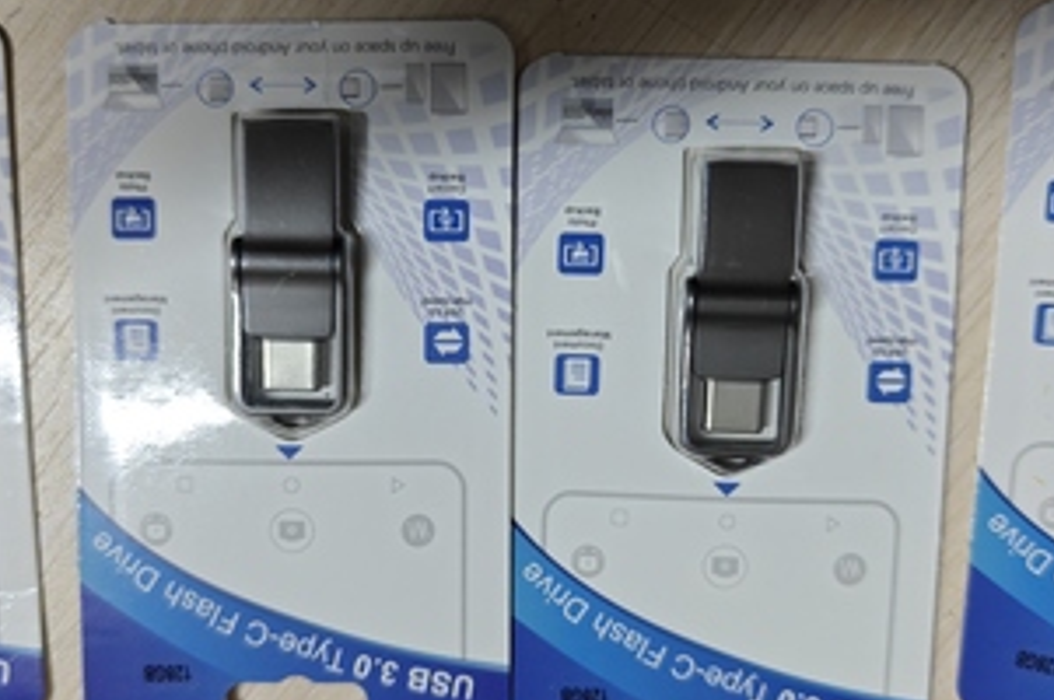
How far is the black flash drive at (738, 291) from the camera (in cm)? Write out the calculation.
Edge pixels: (742, 150), (733, 470)
True size ≈ 4.9 cm
Apparent size = √((742 - 733)² + (470 - 150)²) = 320 px
Focal length ≈ 1270 px
Distance from the camera = focal length · true size / apparent size = 1270 · 4.9 / 320 = 19.4 cm
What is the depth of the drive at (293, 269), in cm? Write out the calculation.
Edge pixels: (293, 110), (291, 430)
True size ≈ 4.8 cm
Apparent size = √((293 - 291)² + (430 - 110)²) = 320 px
Distance from the camera = focal length · true size / apparent size = 1270 · 4.8 / 320 = 19.1 cm
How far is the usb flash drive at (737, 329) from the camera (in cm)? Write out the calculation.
Edge pixels: (743, 151), (734, 470)
True size ≈ 4.8 cm
Apparent size = √((743 - 734)² + (470 - 151)²) = 319 px
Distance from the camera = focal length · true size / apparent size = 1270 · 4.8 / 319 = 19.1 cm
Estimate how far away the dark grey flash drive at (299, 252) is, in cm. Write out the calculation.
Edge pixels: (289, 110), (295, 430)
True size ≈ 4.8 cm
Apparent size = √((295 - 289)² + (430 - 110)²) = 320 px
Distance from the camera = focal length · true size / apparent size = 1270 · 4.8 / 320 = 19.1 cm
